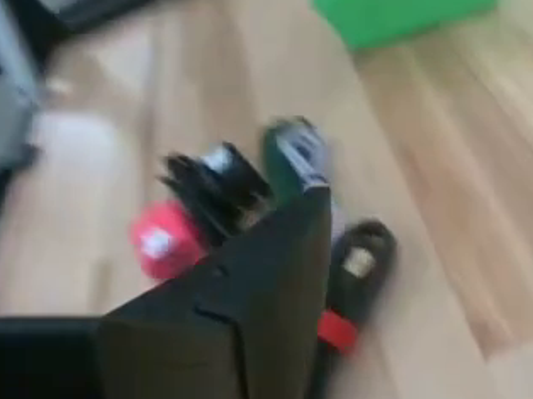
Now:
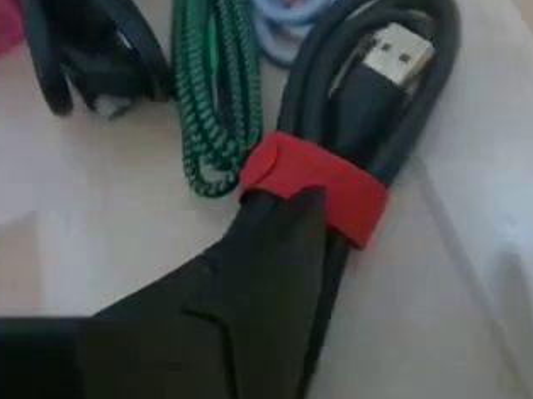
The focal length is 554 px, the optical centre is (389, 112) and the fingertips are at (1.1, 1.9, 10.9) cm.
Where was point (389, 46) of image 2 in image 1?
[353, 261]
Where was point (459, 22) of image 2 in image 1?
[395, 246]
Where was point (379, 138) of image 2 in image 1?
[352, 303]
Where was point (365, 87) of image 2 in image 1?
[342, 279]
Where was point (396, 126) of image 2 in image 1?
[360, 298]
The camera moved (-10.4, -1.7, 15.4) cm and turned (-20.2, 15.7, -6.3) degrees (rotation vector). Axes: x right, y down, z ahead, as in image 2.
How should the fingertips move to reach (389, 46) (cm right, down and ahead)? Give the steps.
Match in image 1: (353, 261)
Lens distortion: small
Without the rotation = (353, 261) rotated by (20.2, -15.7, 6.3) degrees = (190, 50)
Shift in x = 190 − 389 = -199 px
Pixels from centre = 190 − 389 = -199 px
Depth = (focal length × move right − pixels from centre × move ahead) / shift = (554 × (-10.4) − (-199) × 15.4) / (-199) = (-5761.6 − (-3064.6)) / (-199) = -2697 / (-199) = 13.6 cm
Right of the camera = (x − centre x) × depth / focal length = (389 − 389) × 13.6 / 554 = 0.0 cm
Down from the camera = (y − centre y) × depth / focal length = (46 − 112) × 13.6 / 554 = -1.6 cm
From the fingertips = (right, down, depth) − fingertips = (0.0, -1.6, 13.6) − (1.1, 1.9, 10.9) = (-1.1, -3.5, 2.7) cm
Between the fingers? no
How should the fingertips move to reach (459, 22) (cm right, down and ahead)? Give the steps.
Match in image 1: (395, 246)
Lens distortion: small
Without the rotation = (395, 246) rotated by (20.2, -15.7, 6.3) degrees = (236, 39)
Shift in x = 236 − 459 = -223 px
Pixels from centre = 236 − 389 = -153 px
Depth = (focal length × move right − pixels from centre × move ahead) / shift = (554 × (-10.4) − (-153) × 15.4) / (-223) = (-5761.6 − (-2356.2)) / (-223) = -3405.4 / (-223) = 15.3 cm
Right of the camera = (x − centre x) × depth / focal length = (459 − 389) × 15.3 / 554 = 1.9 cm
Down from the camera = (y − centre y) × depth / focal length = (22 − 112) × 15.3 / 554 = -2.5 cm
From the fingertips = (right, down, depth) − fingertips = (1.9, -2.5, 15.3) − (1.1, 1.9, 10.9) = (0.8, -4.4, 4.4) cm
Between the fingers? no
